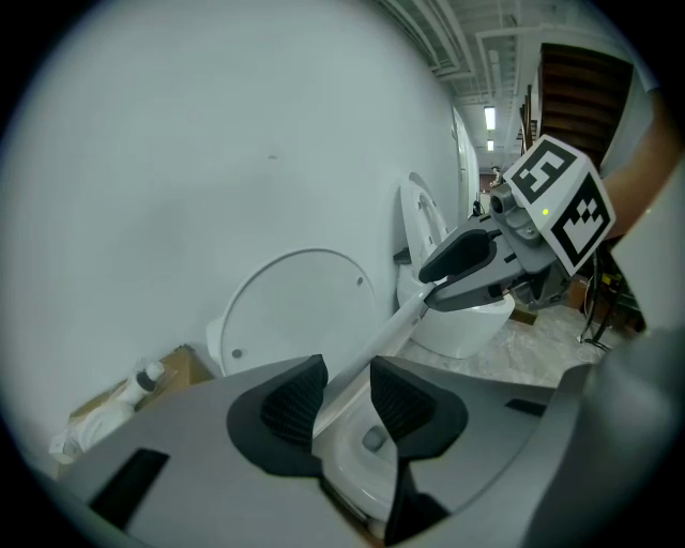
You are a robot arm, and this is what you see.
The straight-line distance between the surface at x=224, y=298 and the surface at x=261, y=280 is 23.2 cm.
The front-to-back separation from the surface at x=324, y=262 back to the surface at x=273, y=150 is 6.3 cm.
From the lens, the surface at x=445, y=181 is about 147.2 cm away.
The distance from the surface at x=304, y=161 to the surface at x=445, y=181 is 175.1 cm.
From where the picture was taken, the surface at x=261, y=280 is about 22.3 cm away.
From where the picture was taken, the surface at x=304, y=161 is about 42.8 cm away.
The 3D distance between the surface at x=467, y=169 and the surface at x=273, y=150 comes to 360.5 cm.
